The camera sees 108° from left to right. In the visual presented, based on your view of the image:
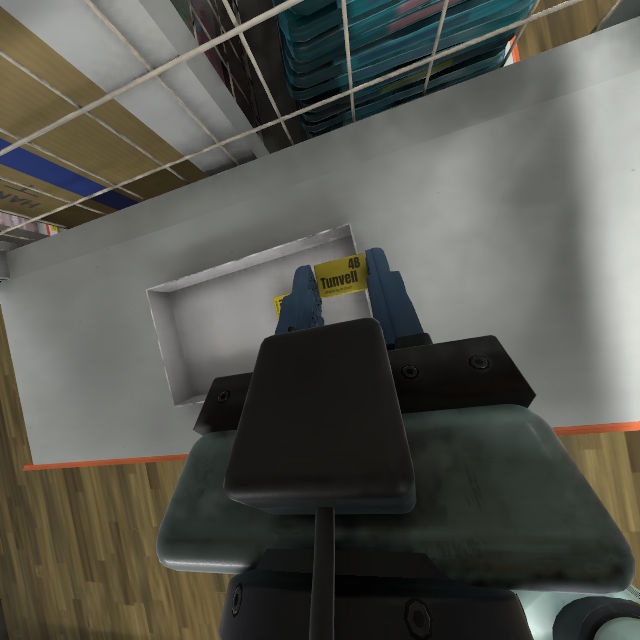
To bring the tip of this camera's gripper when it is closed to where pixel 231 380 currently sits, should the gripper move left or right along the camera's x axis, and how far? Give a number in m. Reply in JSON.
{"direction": "left", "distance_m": 0.046}

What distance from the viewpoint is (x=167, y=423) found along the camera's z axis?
0.838ft

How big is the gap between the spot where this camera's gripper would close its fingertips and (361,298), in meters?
0.054

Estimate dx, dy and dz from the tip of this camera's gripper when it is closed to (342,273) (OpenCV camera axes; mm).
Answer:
(0, -1, -1)

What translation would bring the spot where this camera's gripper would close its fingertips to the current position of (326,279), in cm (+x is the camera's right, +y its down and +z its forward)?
(-1.0, 0.3, 0.1)

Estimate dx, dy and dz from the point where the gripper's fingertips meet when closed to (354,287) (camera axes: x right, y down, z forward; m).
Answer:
(0.008, 0.009, -0.003)

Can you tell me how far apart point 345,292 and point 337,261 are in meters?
0.021

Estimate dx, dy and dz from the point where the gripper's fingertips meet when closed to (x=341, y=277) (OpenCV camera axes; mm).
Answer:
(0, 2, -1)

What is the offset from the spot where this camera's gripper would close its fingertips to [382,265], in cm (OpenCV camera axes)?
(1.9, 0.1, -3.0)

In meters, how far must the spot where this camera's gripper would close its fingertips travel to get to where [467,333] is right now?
0.117

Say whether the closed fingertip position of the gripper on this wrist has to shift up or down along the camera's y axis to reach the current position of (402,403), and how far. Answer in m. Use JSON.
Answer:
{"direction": "down", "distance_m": 0.052}

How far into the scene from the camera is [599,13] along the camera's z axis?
2.884 feet

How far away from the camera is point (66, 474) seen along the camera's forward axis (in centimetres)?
159.7

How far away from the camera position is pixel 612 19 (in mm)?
189

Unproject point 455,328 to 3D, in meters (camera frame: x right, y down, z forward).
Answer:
(0.111, 0.007, 0.190)

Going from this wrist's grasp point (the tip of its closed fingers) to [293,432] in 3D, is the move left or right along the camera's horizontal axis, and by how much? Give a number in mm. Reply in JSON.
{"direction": "left", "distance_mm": 19}

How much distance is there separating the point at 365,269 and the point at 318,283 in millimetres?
32

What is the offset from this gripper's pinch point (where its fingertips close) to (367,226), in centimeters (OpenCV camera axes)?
(2.7, -5.1, 4.6)

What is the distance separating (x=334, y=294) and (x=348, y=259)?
2.4 centimetres

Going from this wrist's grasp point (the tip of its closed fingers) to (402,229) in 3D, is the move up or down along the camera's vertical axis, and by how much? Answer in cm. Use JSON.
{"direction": "up", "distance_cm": 4.6}
